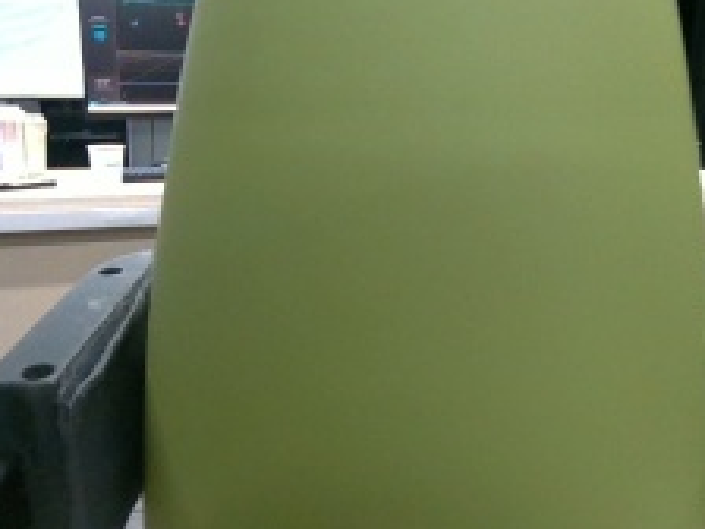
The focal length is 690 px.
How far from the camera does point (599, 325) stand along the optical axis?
62 mm

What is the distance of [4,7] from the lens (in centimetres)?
349.3

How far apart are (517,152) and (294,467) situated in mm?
35

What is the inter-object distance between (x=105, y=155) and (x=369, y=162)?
1.49 meters

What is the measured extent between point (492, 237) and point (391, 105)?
15 millimetres

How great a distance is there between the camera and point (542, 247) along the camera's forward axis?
0.201ft

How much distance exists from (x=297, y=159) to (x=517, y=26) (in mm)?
24

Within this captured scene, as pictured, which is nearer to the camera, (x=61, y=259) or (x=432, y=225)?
(x=432, y=225)

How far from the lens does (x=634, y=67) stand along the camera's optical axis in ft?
0.21

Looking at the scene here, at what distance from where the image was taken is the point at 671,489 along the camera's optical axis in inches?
2.56

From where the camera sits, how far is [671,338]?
0.210 ft

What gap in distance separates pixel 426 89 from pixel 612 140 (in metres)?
0.02

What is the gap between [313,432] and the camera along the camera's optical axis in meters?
0.06

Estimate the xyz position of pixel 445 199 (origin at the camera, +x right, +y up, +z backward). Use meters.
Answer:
(0.008, 0.006, -0.061)

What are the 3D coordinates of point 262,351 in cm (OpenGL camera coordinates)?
(-0.8, -0.8, -6.3)

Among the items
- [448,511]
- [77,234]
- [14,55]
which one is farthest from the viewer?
[14,55]

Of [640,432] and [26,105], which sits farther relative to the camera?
[26,105]

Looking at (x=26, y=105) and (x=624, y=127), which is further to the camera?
(x=26, y=105)

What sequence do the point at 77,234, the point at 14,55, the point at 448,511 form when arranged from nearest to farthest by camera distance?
the point at 448,511 → the point at 77,234 → the point at 14,55

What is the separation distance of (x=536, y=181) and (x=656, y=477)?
0.098 feet

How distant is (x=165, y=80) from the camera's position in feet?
5.63

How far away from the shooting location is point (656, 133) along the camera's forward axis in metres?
0.06

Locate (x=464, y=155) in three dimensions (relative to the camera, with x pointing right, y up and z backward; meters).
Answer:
(0.010, 0.010, -0.061)
